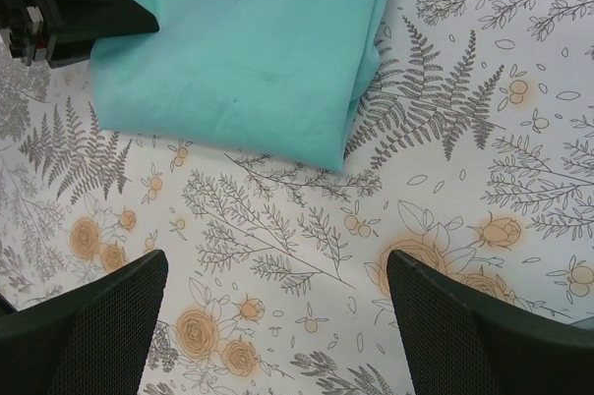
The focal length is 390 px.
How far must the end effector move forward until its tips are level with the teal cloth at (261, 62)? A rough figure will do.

About 15 cm.

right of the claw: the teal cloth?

No.

